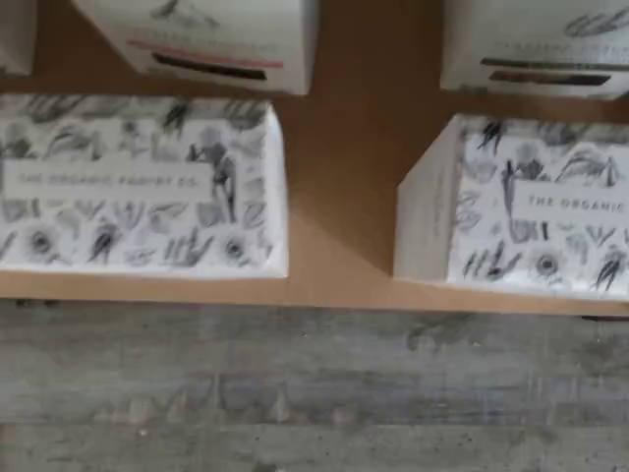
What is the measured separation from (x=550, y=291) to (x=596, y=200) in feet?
0.139

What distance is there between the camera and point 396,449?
0.462m

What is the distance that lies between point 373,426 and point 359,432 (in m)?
0.012

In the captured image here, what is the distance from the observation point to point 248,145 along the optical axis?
0.218 meters

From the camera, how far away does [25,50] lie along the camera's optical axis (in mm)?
402

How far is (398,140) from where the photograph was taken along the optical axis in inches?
16.06

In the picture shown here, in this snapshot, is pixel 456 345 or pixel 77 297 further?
pixel 456 345

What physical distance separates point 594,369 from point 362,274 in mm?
214

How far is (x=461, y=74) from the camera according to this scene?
0.379 meters

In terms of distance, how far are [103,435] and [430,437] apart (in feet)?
0.829

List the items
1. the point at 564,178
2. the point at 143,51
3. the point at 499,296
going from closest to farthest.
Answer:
1. the point at 564,178
2. the point at 143,51
3. the point at 499,296

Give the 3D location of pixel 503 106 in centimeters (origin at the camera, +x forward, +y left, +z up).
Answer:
(41.2, -12.5, 9.7)

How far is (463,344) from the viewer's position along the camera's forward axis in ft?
1.547

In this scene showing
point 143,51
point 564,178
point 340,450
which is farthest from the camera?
point 340,450

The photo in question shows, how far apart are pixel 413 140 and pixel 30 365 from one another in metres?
0.337

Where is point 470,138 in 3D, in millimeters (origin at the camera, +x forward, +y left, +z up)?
(220, -55, 40)

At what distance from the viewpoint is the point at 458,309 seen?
0.406 meters

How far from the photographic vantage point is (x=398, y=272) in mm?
371

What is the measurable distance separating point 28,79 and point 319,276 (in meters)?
0.243

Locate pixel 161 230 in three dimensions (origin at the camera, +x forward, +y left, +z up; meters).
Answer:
(0.219, 0.060, 0.006)

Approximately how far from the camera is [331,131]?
407mm

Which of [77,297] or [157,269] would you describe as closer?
[157,269]

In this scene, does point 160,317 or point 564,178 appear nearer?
point 564,178
